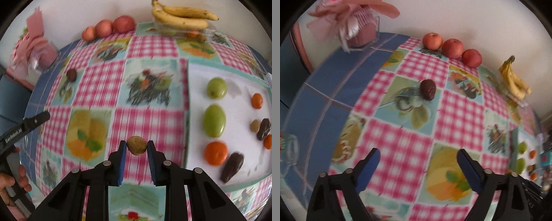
camera-to-point at [386, 153] distance:
0.159 m
farther object (the lone dark fruit at [428, 89] | the point at [433, 194]):
The lone dark fruit at [428, 89]
less depth (the point at [361, 177] vs the point at [474, 127]):
The point at [361, 177]
the point at [442, 62] observed depth:
0.271 m
the point at [344, 77] depth (from camera):
0.203 m
